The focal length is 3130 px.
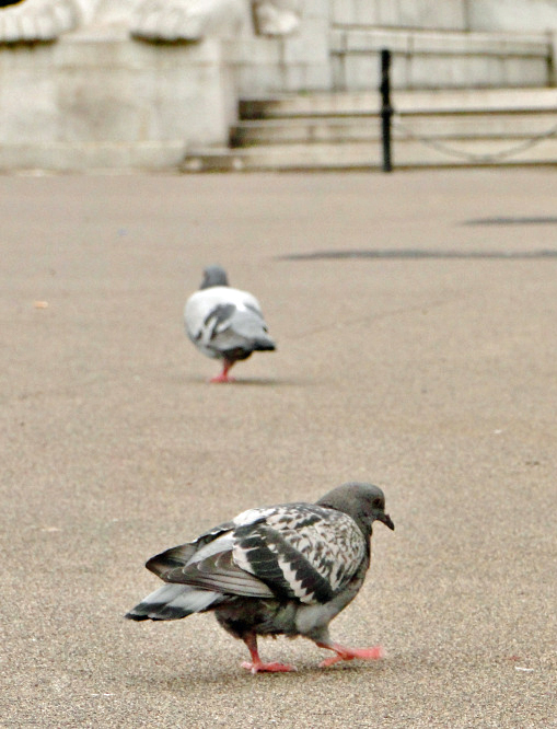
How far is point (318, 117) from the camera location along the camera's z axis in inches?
2072

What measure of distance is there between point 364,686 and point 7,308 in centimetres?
1387

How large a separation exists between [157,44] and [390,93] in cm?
417

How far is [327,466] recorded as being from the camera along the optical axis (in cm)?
1160

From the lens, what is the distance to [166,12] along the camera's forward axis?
5031cm

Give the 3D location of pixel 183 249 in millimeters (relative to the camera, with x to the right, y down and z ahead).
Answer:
(-846, -1026, 27781)

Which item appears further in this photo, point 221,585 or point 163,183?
point 163,183

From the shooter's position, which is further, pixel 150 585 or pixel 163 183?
pixel 163 183

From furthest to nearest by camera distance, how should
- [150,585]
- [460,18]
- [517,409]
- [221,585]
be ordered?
[460,18], [517,409], [150,585], [221,585]

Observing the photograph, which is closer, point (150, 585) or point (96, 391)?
point (150, 585)

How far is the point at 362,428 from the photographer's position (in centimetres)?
1305

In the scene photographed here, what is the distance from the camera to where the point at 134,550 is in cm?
934

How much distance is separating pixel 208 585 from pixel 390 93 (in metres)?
42.9

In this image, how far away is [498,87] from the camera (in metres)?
62.2

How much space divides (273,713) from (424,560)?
261 centimetres

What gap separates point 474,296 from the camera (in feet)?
69.6

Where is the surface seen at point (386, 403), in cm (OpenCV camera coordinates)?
(49, 17, 1408)

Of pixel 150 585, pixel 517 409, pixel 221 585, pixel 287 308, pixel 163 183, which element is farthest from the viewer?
pixel 163 183

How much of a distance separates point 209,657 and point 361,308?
42.2 feet

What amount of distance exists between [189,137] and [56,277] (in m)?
27.7

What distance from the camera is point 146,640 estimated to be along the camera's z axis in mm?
7727

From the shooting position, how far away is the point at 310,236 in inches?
1182

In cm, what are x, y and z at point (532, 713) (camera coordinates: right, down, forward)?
(54, 74, 668)
